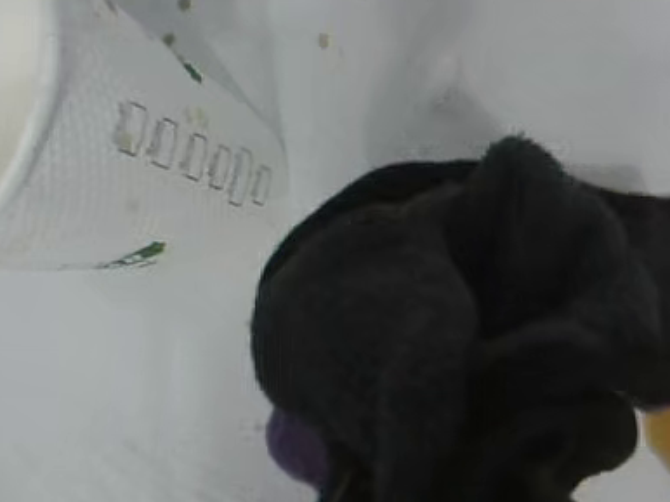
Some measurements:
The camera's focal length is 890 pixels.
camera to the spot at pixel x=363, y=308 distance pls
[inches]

4.5 in

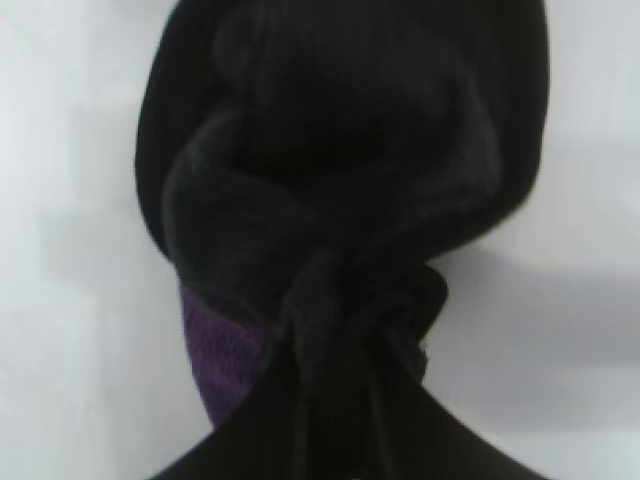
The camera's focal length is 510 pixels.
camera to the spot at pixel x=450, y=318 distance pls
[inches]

5.5 in

